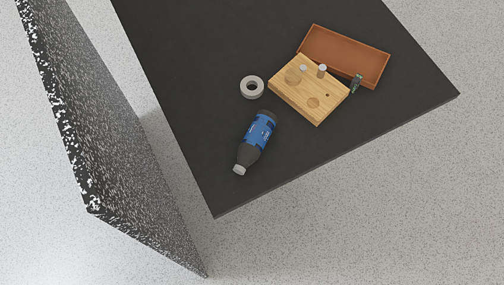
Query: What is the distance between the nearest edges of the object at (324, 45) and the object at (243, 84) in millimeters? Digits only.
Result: 132
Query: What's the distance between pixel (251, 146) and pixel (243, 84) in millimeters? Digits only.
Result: 204
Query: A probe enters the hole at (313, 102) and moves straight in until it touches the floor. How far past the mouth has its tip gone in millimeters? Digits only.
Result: 9
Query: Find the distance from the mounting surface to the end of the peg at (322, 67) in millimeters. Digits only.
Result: 39
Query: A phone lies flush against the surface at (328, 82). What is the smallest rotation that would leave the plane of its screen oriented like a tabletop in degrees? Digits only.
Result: 0
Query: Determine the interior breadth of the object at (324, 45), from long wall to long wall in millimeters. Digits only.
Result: 110
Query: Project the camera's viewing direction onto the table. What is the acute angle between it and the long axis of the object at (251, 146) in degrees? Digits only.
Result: 28
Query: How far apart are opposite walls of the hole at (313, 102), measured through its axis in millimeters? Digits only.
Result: 35
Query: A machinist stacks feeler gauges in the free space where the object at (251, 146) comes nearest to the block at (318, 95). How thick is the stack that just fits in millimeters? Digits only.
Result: 67
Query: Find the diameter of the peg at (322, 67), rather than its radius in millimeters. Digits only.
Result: 21
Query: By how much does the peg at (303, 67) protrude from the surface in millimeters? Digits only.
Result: 8
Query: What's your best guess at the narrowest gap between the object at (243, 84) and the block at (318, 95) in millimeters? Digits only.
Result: 12
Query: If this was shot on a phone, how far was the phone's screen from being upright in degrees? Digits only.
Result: 67
